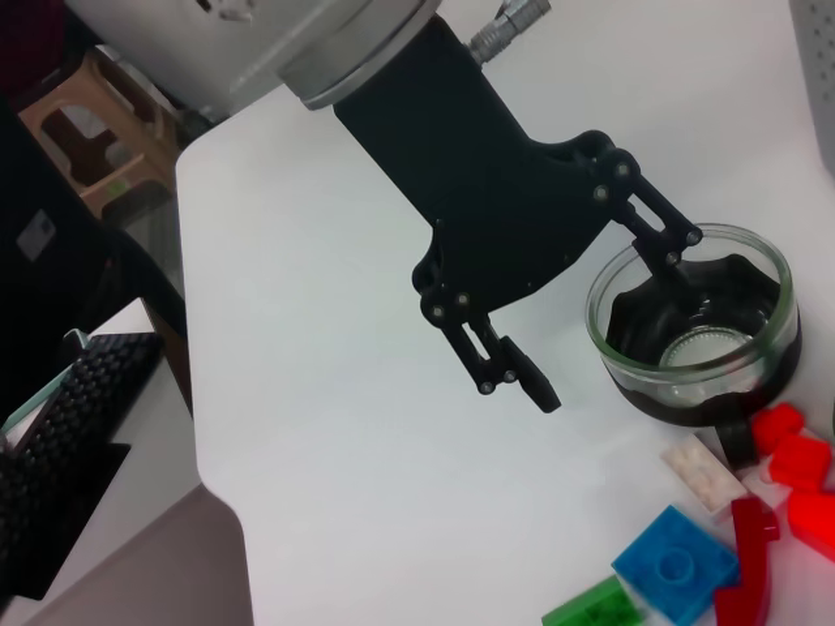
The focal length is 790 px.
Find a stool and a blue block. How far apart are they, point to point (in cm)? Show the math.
Stool: pixel (99, 88), depth ≈ 271.0 cm
Blue block: pixel (673, 564), depth ≈ 28.2 cm
Difference in the image plane ≈ 147.5 cm
Depth difference = 271.0 − 28.2 = 242.8 cm
Total distance = √(difference in the image plane² + depth difference²) = √(147.5² + 242.8²) = 284.1 cm
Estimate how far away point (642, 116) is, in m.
0.46
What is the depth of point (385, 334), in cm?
44.7
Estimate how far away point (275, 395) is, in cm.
45.9
